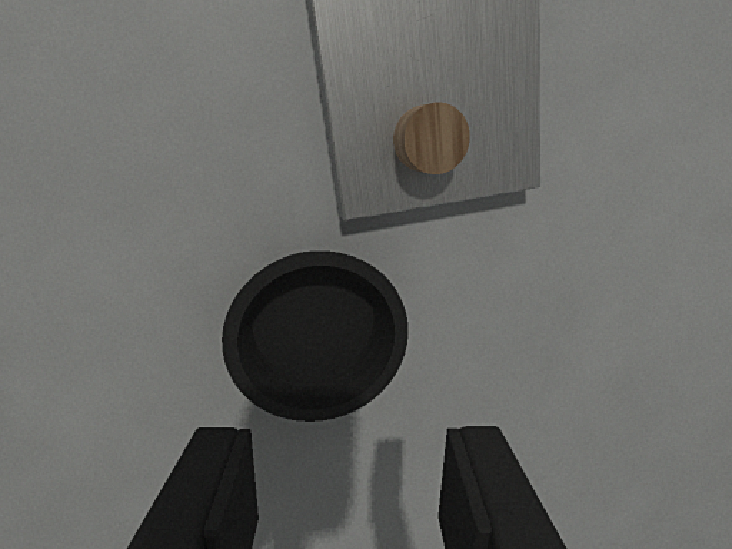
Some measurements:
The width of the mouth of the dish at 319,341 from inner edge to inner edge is 48 millimeters.
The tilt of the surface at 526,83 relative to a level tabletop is 0 deg.
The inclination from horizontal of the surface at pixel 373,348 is 73 deg.
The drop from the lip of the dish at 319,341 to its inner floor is 14 millimeters.
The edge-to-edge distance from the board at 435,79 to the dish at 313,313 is 10 millimeters.
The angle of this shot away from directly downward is 21 deg.
